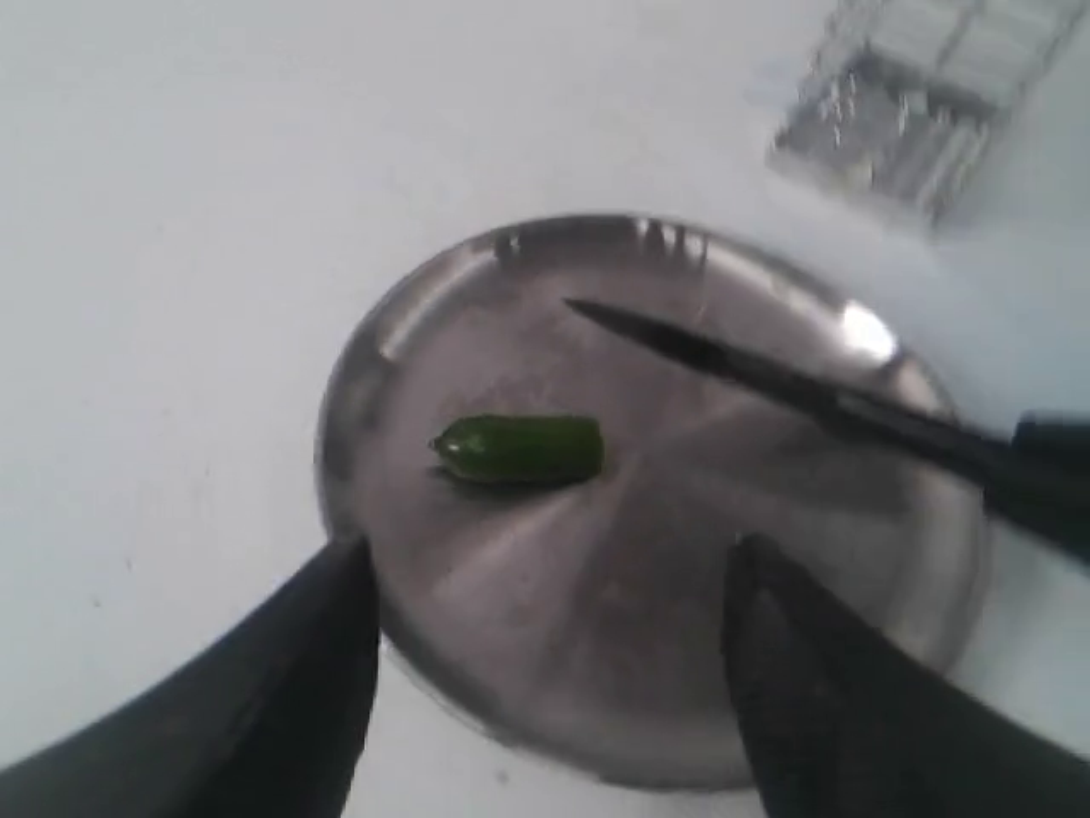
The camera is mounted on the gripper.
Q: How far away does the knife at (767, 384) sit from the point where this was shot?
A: 35.7cm
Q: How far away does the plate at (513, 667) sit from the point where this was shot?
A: 28.0cm
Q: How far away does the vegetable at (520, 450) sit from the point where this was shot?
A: 30.5cm
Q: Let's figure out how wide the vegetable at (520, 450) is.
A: 2.5cm
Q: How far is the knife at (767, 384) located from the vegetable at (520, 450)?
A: 11.8cm
